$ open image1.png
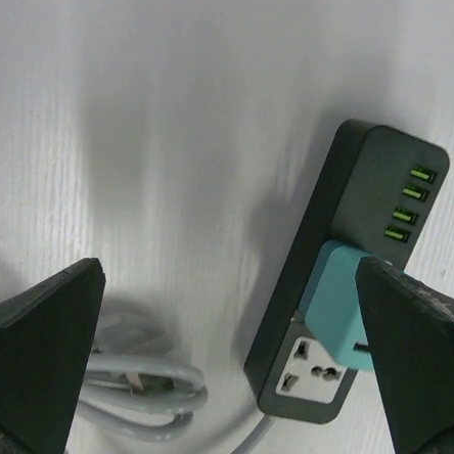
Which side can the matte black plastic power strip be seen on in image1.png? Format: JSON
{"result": "right"}
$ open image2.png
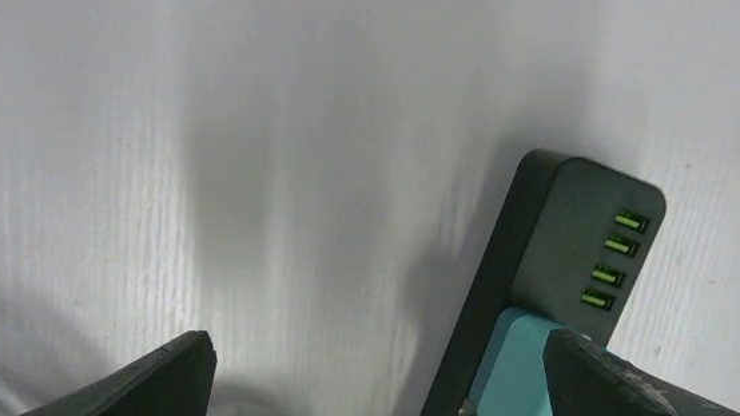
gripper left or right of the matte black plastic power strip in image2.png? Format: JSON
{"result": "left"}
